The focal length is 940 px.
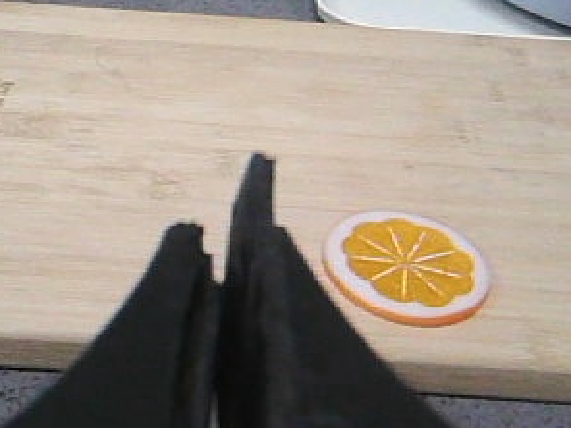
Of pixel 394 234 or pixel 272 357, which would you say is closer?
pixel 272 357

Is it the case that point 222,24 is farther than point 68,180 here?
Yes

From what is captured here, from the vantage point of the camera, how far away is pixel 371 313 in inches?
12.80

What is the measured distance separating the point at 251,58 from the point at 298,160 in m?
0.088

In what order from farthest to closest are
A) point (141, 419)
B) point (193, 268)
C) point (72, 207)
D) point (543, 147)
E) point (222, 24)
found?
point (222, 24) → point (543, 147) → point (72, 207) → point (193, 268) → point (141, 419)

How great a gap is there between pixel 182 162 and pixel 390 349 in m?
0.120

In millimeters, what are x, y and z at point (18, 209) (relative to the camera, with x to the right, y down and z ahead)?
(-99, -2, 350)

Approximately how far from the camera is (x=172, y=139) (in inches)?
15.64

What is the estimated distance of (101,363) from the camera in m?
0.086

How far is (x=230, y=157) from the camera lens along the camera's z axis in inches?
15.41

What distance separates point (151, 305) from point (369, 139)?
320 millimetres

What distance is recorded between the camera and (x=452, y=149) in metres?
0.412

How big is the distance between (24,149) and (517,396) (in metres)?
0.207

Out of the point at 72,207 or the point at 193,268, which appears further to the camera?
the point at 72,207

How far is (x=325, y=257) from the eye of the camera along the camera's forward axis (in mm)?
341

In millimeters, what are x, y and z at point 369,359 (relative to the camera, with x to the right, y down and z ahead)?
(8, 13, 90)

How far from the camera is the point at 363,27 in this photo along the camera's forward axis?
0.500 meters

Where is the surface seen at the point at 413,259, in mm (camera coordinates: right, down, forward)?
(45, 16, 345)

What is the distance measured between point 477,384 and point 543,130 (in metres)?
0.156

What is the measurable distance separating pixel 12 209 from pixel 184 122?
0.294 ft

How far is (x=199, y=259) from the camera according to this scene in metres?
0.112

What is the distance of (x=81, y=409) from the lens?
78 mm

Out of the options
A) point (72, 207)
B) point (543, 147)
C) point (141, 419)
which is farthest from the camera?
point (543, 147)
